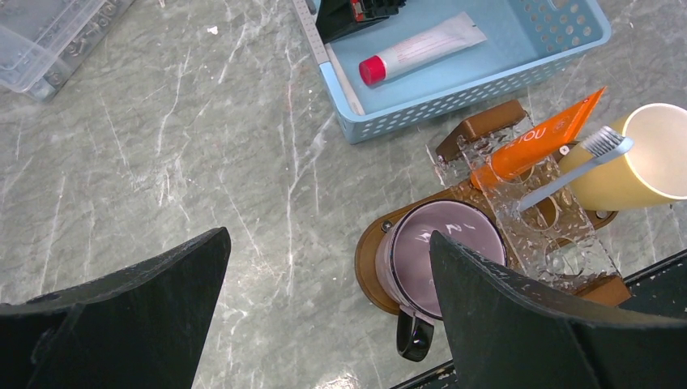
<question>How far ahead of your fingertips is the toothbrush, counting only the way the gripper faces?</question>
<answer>0.075 m</answer>
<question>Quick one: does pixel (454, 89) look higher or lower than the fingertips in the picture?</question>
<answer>higher</answer>
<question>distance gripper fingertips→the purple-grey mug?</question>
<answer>0.175 m</answer>
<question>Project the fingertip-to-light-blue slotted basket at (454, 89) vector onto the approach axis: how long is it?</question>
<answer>0.201 m</answer>
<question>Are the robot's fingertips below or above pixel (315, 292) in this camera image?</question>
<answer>above</answer>
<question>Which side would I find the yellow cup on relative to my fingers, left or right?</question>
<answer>right</answer>
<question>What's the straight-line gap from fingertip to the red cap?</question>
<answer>0.281 m</answer>
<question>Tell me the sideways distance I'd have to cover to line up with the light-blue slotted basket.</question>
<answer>right: 0.107 m</answer>
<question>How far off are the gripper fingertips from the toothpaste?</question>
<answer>0.194 m</answer>
